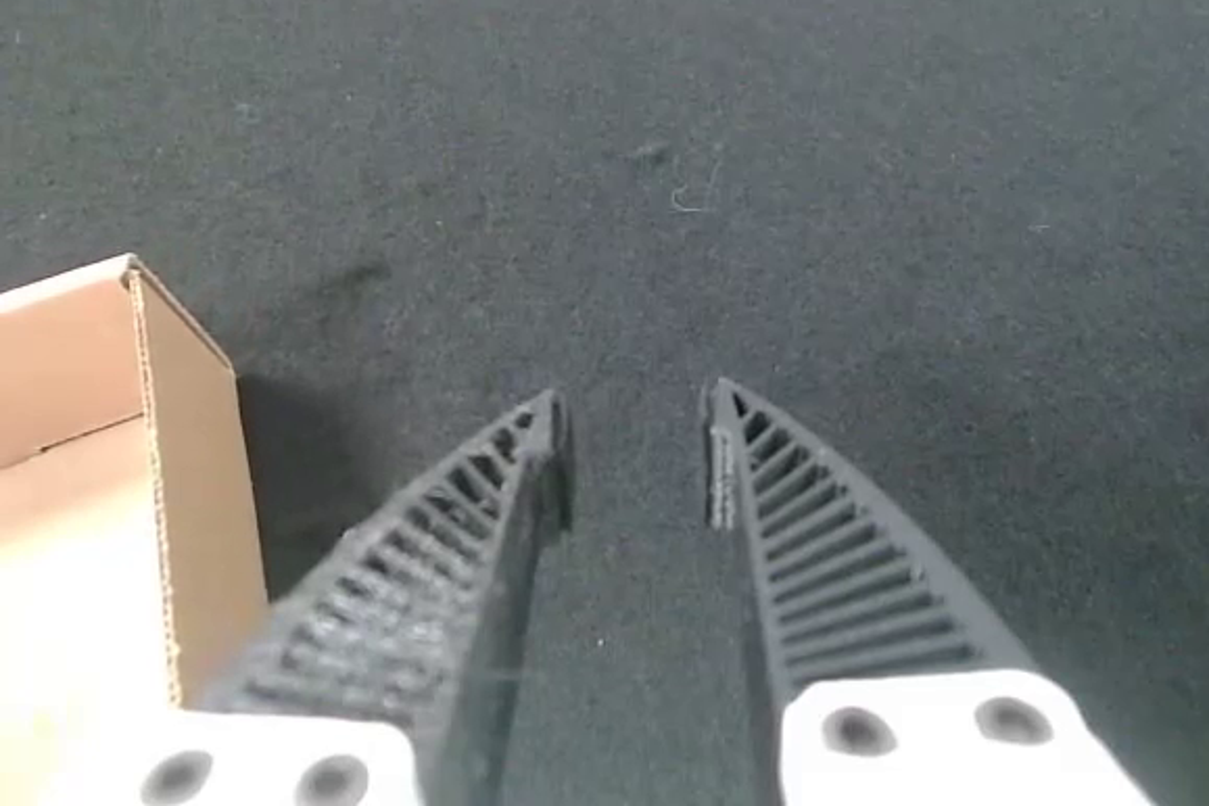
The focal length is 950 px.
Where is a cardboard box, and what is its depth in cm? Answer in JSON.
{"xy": [132, 585], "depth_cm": 21.4}
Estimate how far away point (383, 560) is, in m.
0.104
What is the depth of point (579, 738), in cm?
19.1
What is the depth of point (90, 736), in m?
0.197
